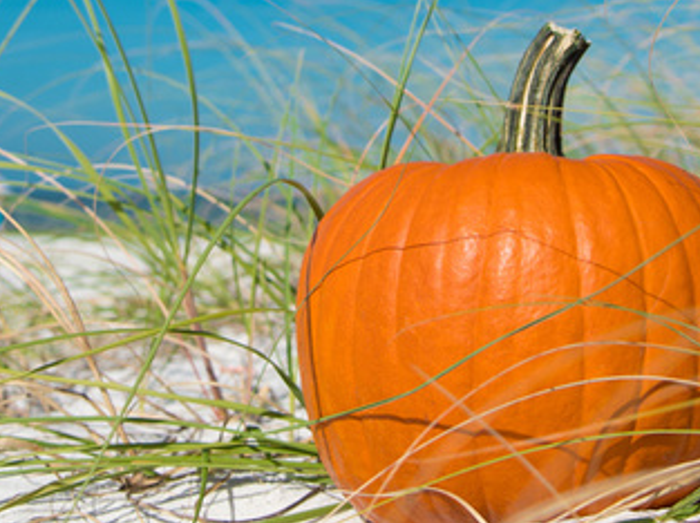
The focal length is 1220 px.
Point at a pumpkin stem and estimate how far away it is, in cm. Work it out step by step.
Position in the image: (542, 90)
Edges: (522, 150), (562, 27)
Apparent size = √((562 - 522)² + (150 - 27)²) = 129 px
Actual size ≈ 5.7 cm
Depth = focal length × actual size / apparent size = 1220 × 5.7 / 129 = 53.9 cm
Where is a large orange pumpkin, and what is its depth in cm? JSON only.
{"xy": [526, 329], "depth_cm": 45.8}
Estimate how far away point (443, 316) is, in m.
0.463
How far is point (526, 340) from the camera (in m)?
0.460
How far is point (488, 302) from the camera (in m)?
0.465
